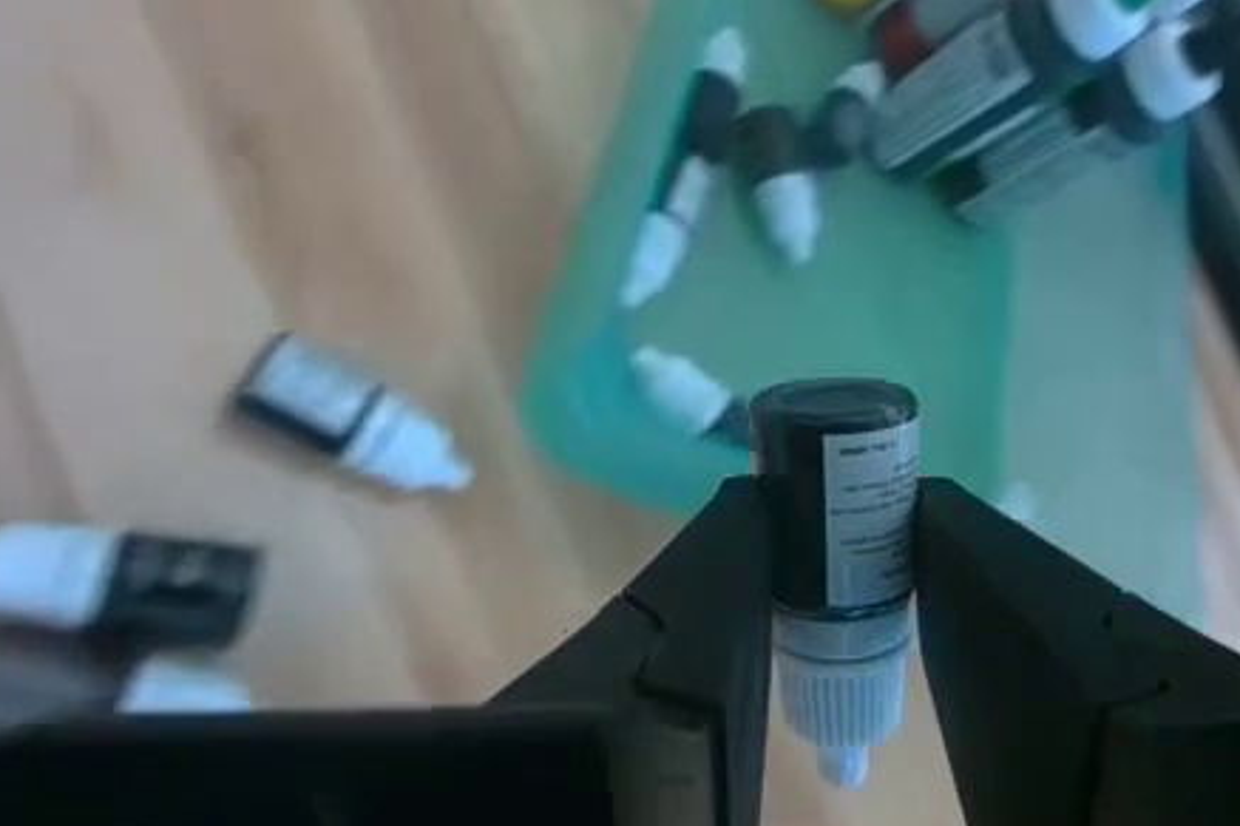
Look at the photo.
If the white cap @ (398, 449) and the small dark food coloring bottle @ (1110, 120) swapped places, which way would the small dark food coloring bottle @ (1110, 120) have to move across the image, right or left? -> Left.
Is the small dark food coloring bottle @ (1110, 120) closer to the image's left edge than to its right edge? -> No.
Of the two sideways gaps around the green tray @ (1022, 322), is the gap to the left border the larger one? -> Yes.
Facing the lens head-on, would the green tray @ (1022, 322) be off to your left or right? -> Left.
